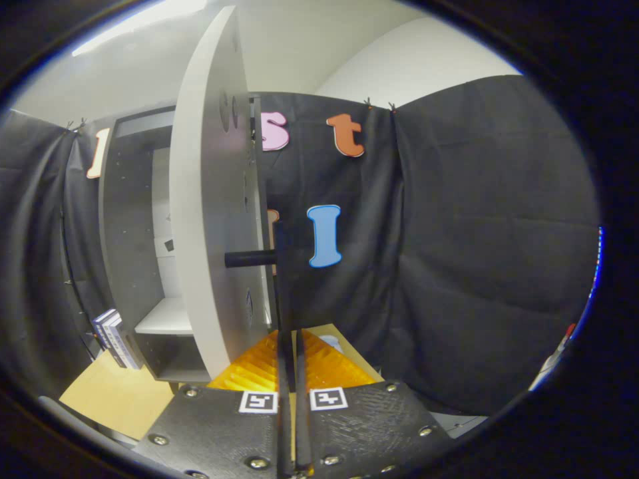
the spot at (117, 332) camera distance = 42.3 cm
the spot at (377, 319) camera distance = 116.9 cm
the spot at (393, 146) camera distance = 105.9 cm
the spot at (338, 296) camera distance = 106.0 cm
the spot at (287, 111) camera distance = 86.2 cm
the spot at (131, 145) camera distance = 38.5 cm
